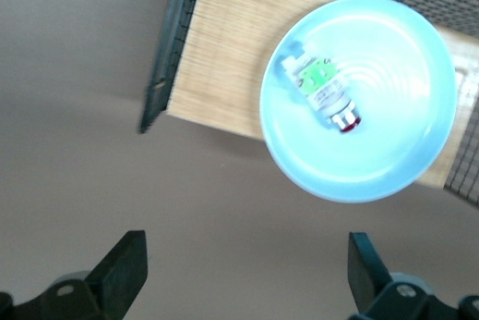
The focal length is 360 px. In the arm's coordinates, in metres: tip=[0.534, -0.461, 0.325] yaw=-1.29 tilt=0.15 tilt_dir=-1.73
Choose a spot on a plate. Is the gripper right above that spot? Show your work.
Plate: pixel (370, 49)
Spot straight below the gripper: (228, 127)
Gap right in the image ~ 0.130 m
Gap up in the image ~ 0.096 m
Image right, in the arm's axes = (cos(yaw), sin(yaw)) = (cos(-1.29), sin(-1.29)) = (0.277, -0.961)
Image up, in the arm's axes = (-sin(yaw), cos(yaw)) = (0.961, 0.277)
Move = gap right * image right + gap up * image up = 0.130 * (0.277, -0.961) + 0.096 * (0.961, 0.277) = (0.128, -0.098) m
Goal = tip + move = (0.534, -0.461) + (0.128, -0.098) = (0.662, -0.559) m
Distance to move = sqrt(0.128**2 + (-0.098)**2) = 0.161 m
Lined up (within 0.02 m)? 0.161 >= 0.02, so no
